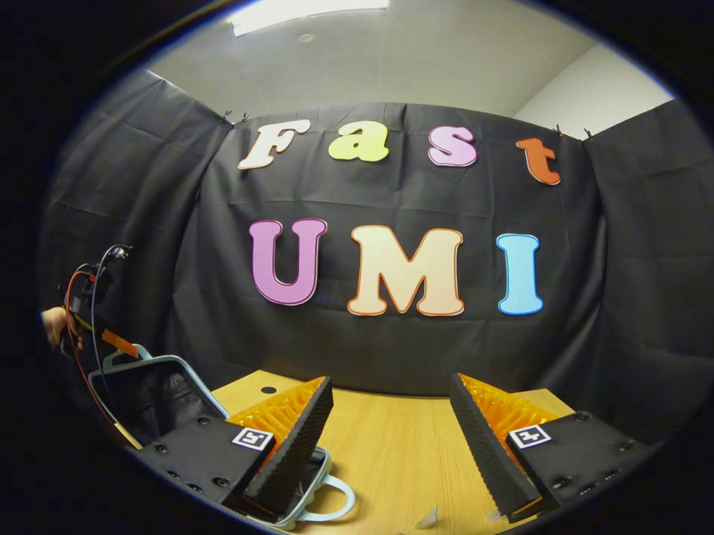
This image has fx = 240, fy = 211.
**Question:** Compute the depth of the table at pixel (393, 446) in camera coordinates.
**Answer:** 422 millimetres

**Question:** What depth would a depth sensor at the camera report for point (367, 404)?
**Answer:** 644 millimetres

**Question:** How far back from the lens is point (590, 300)?
**Answer:** 596 millimetres

**Question:** distance camera point (276, 261)
**Answer:** 793 millimetres

**Question:** Along the viewing direction, how far away is point (555, 265)?
**Answer:** 640 millimetres

**Question:** Tell me whether point (579, 331) is closer to the camera than point (441, 108). Answer yes or no.
**Answer:** Yes

